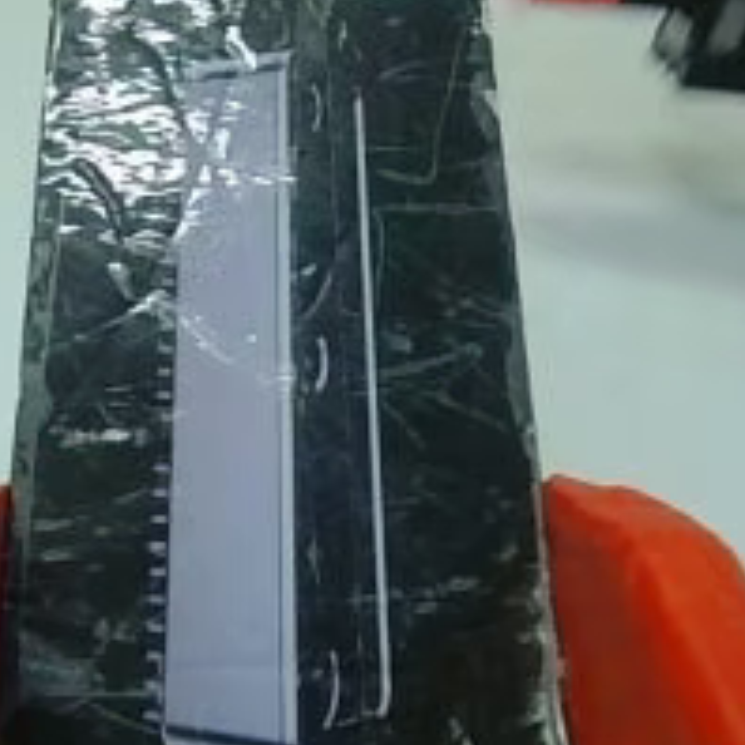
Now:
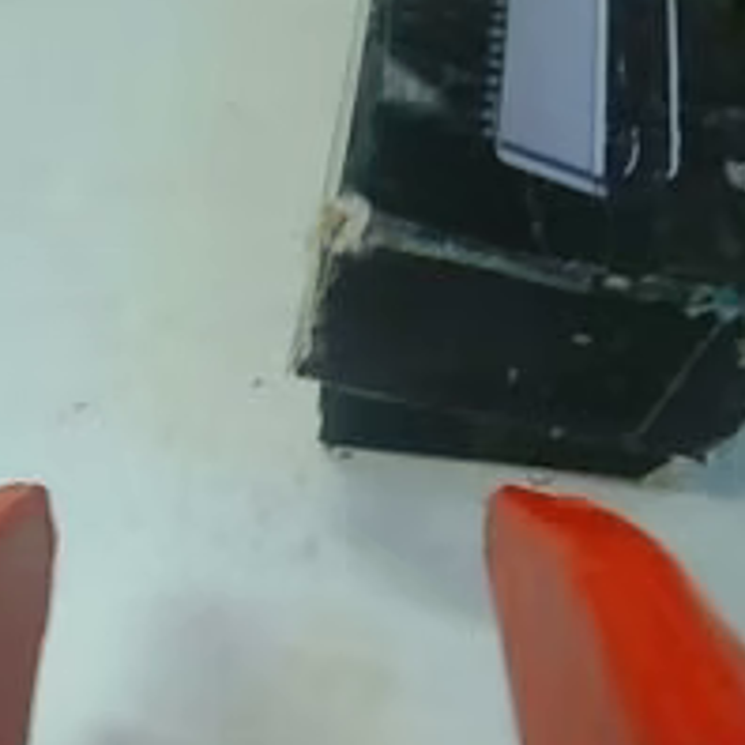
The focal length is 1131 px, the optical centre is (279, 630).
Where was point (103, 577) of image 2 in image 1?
out of view
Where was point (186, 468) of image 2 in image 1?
hidden
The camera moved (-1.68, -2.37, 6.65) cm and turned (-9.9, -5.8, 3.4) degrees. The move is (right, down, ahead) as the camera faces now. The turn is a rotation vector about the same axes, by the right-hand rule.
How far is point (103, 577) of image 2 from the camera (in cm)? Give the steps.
Same point in image 1: out of view, so can't triangulate
Depth by eye ≈ 14.8 cm
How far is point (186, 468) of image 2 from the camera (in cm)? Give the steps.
Same point in image 1: hidden, so can't triangulate
Depth by eye ≈ 15.7 cm
